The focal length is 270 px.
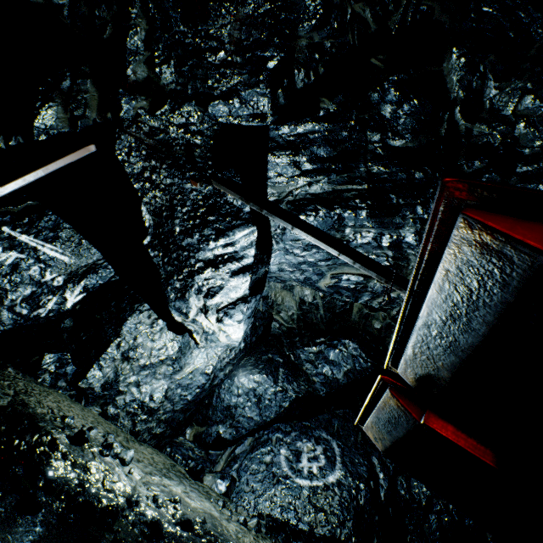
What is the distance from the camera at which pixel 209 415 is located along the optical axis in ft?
29.5

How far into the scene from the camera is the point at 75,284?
681 cm

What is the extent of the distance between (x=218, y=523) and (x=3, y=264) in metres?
6.77

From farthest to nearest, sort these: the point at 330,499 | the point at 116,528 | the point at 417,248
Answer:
the point at 330,499, the point at 417,248, the point at 116,528

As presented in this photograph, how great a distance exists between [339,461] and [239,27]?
32.1 ft

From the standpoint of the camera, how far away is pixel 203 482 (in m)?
7.45

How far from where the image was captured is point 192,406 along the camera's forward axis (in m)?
8.62

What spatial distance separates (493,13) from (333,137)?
85.5 inches

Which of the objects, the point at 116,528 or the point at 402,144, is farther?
the point at 402,144

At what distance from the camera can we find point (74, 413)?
216 inches

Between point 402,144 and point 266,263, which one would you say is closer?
point 402,144

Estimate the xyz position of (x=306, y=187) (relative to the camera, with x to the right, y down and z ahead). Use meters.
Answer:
(0.68, -1.61, 5.21)

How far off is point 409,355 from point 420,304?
0.54 meters

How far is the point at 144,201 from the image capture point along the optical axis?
4.18 metres

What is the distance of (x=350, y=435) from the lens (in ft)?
28.4

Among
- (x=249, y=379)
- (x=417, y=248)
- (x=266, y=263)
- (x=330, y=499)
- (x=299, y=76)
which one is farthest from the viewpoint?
(x=249, y=379)

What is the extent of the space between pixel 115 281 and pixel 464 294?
8.13 metres

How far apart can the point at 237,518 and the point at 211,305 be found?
456 cm

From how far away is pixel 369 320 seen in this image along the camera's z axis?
9.33m

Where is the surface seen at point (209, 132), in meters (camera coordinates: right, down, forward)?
(-0.83, -1.88, 3.67)

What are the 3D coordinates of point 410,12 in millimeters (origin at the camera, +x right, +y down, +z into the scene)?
(1255, -2346, 2457)

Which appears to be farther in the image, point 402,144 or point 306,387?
point 306,387

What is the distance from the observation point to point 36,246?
609 centimetres
